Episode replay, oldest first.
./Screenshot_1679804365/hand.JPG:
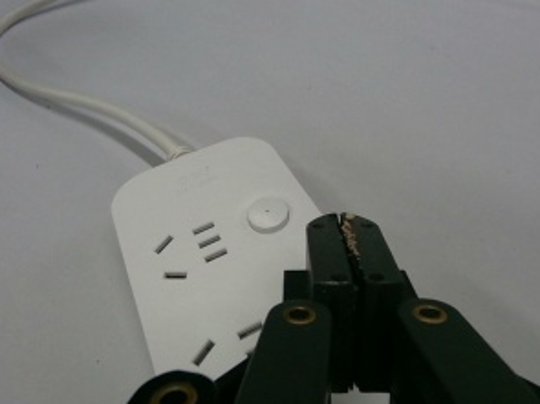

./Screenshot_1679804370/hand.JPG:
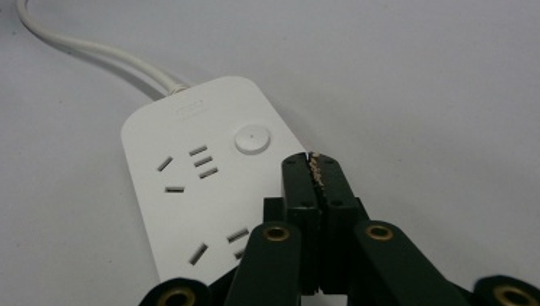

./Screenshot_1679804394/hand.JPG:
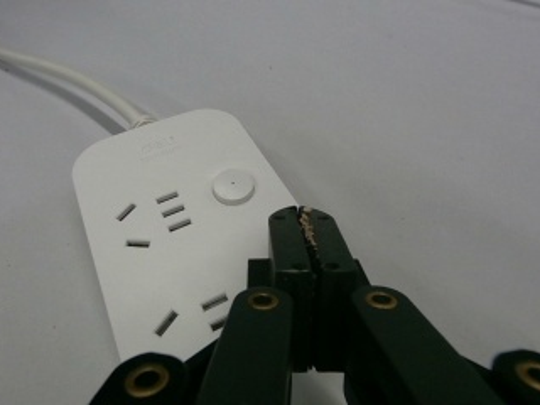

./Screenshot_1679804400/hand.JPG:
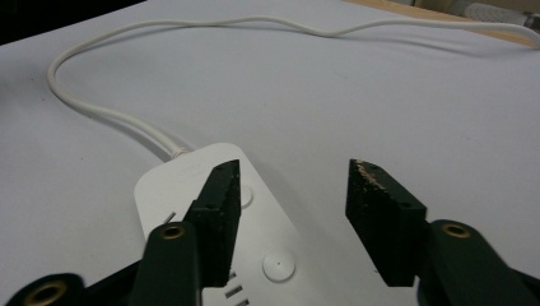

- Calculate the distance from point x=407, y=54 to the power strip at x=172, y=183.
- 281 millimeters.
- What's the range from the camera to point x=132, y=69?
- 313 millimeters.
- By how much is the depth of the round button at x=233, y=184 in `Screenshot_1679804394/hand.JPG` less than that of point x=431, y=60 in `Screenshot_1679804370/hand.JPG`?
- 75 millimeters.
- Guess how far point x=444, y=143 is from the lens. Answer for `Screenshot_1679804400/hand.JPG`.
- 211 millimeters.
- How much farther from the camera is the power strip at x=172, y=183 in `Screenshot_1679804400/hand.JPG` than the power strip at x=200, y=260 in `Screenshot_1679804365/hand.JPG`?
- 24 millimeters.
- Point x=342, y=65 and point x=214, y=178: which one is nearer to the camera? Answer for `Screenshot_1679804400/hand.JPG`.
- Point x=214, y=178.
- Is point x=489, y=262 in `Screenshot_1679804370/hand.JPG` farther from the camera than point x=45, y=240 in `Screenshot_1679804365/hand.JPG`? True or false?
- False.
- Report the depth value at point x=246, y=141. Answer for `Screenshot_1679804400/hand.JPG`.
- 224 millimeters.
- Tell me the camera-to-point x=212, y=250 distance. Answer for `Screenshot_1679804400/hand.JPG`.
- 71 millimeters.
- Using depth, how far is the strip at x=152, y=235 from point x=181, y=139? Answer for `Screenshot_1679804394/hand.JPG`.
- 43 millimeters.
